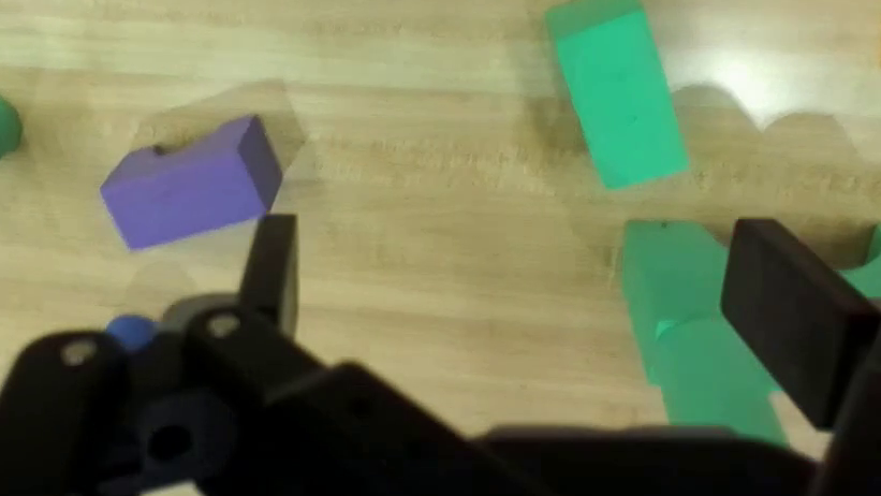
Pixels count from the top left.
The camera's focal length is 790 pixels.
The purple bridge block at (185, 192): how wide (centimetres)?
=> I'd estimate 4.0 cm.
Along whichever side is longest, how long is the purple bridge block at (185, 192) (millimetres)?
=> I'd put the purple bridge block at (185, 192) at 83 mm.
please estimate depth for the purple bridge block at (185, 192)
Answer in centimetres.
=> Roughly 36.5 cm from the viewpoint.
